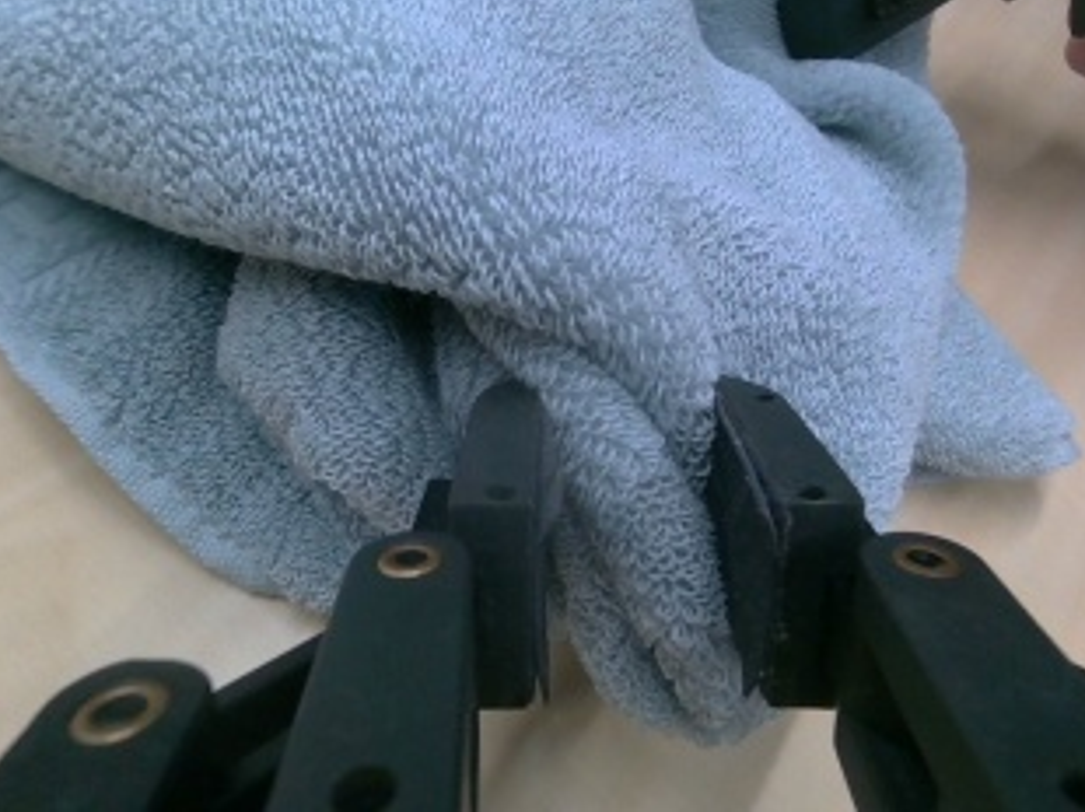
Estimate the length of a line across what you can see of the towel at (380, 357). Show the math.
Physical size ≈ 22.1 cm
Endpoints: (8, 357), (1016, 357)
Size in the image = 1016 - 8 = 1008 px
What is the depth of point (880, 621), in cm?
6.4
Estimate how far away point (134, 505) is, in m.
0.126
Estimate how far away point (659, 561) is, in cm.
9.0
